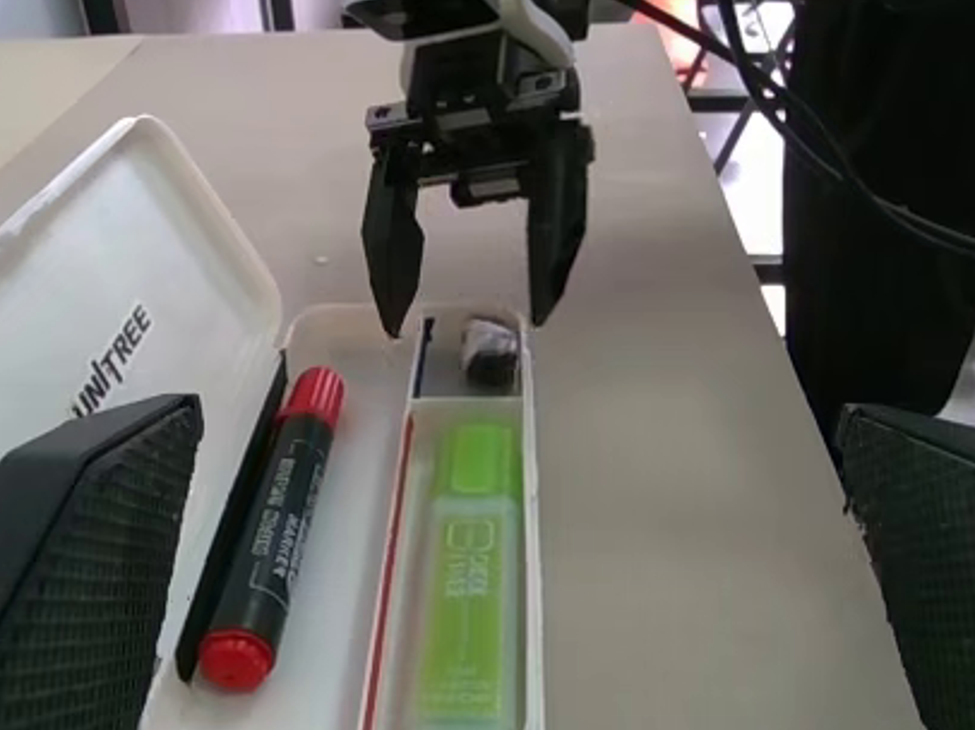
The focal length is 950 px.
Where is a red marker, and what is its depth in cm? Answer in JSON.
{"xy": [272, 522], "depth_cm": 26.1}
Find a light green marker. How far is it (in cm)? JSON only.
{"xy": [469, 587], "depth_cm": 24.6}
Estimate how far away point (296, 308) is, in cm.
38.8
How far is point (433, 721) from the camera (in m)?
0.21
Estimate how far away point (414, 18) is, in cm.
31.3
